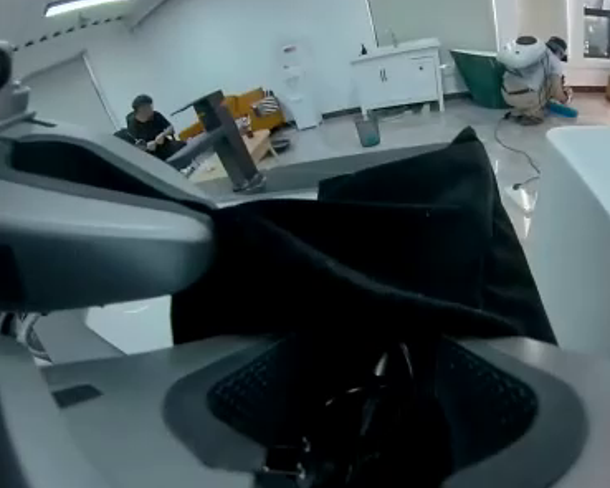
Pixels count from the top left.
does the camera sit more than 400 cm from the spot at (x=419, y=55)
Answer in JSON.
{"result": false}
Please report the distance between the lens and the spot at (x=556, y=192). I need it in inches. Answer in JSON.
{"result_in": 20.3}
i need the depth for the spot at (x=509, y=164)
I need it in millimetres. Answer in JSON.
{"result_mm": 1283}
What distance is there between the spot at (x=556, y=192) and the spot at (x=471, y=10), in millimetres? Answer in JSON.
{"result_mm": 3073}
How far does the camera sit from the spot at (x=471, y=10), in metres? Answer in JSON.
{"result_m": 1.701}
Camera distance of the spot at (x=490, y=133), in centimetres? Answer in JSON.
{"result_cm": 164.2}
